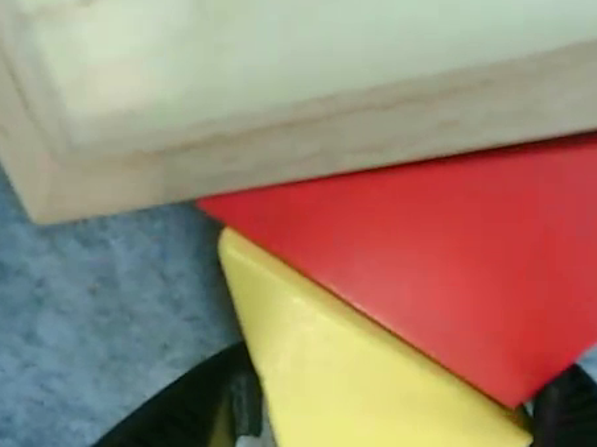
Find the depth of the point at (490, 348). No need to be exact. The depth is 10 cm.
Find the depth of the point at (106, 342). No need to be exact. The depth is 12 cm.
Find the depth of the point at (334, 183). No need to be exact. The depth is 9 cm.
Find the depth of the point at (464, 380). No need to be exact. The depth is 11 cm.
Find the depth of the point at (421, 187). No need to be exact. The depth is 9 cm.
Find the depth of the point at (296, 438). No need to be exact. The depth is 11 cm.
